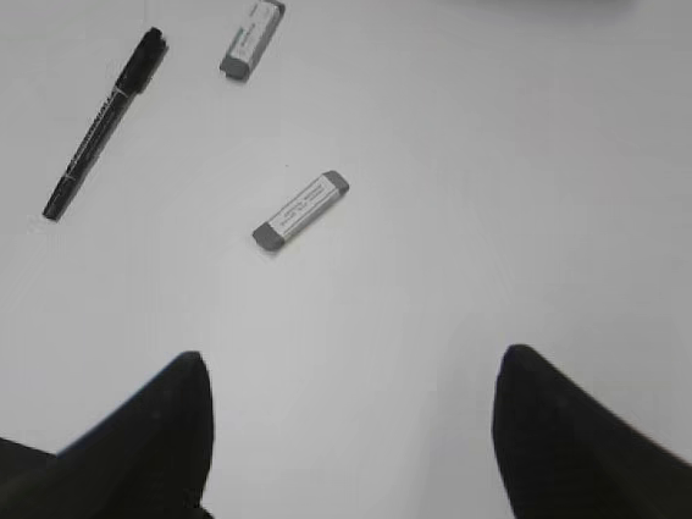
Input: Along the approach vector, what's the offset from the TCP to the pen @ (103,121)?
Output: ~28.0 centimeters
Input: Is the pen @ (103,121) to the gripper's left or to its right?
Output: Left
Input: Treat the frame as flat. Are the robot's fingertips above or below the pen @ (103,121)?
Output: Below
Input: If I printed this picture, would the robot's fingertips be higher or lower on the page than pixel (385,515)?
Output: Higher
